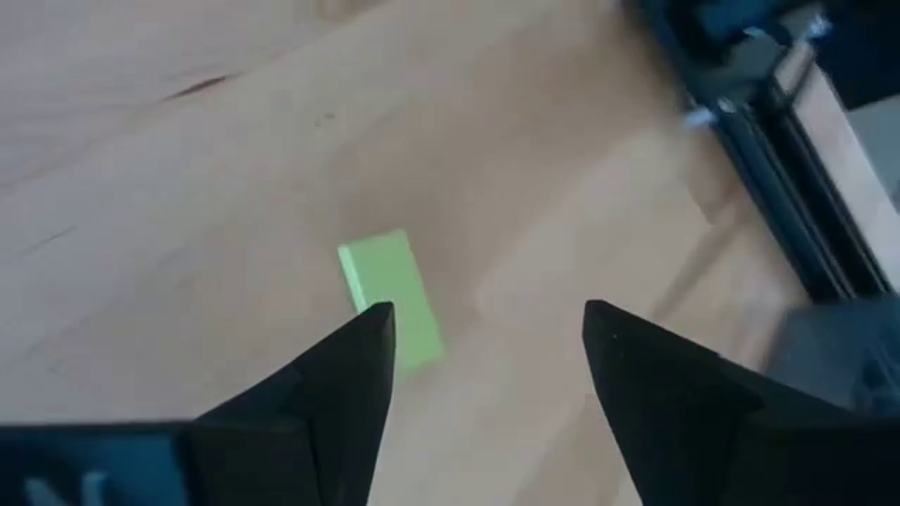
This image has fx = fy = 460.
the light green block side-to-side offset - 4.4 cm left.
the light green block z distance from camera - 21.3 cm.
